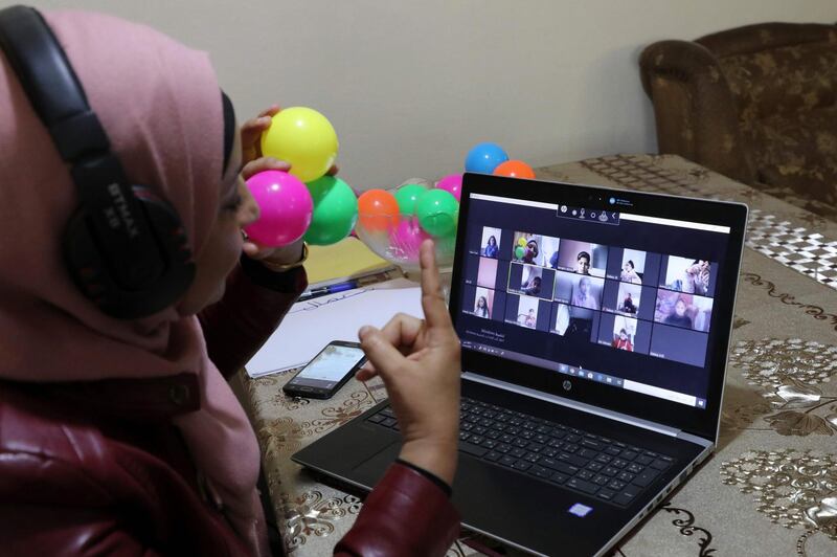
the laptop keyboard at pixel (553,452) distance to camera: 117 cm
the smartphone at pixel (326,371) distance to camera: 135 cm
the blue pen at pixel (342,286) distance to camera: 157 cm
